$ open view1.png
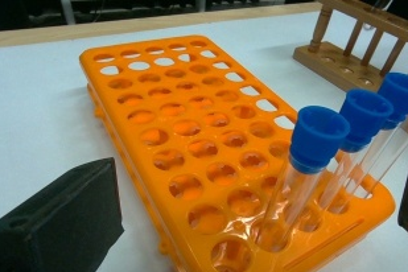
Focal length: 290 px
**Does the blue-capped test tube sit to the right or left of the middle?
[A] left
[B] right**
B

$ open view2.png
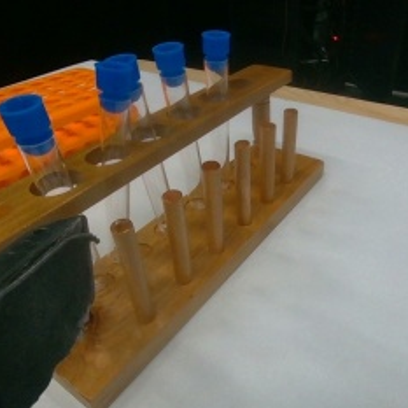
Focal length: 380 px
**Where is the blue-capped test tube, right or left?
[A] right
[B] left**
B

